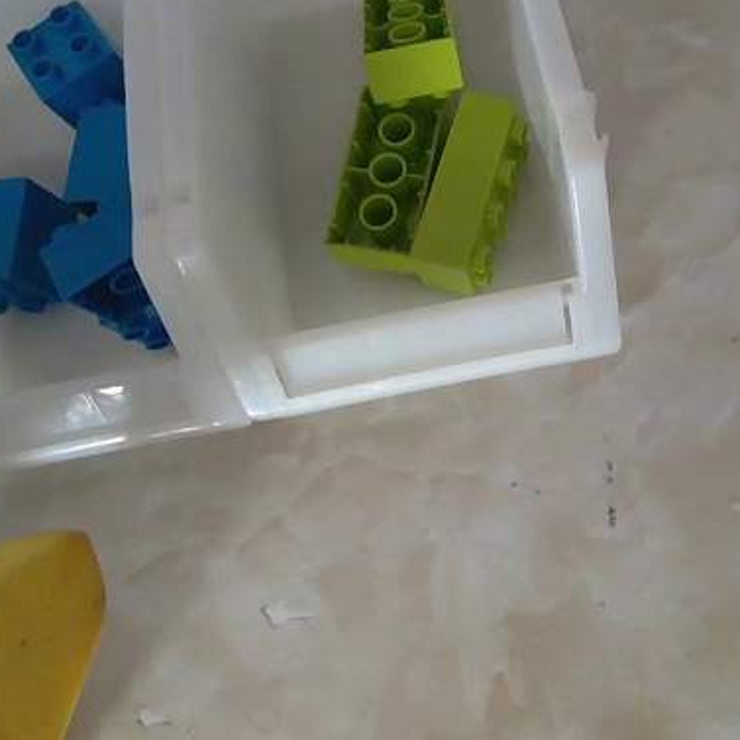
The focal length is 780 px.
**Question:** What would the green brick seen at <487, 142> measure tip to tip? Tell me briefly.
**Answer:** About 69 mm, I think.

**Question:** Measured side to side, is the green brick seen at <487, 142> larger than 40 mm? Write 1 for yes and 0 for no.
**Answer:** 0

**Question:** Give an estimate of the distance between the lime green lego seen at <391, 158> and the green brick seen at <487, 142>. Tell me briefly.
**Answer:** roughly 36 mm

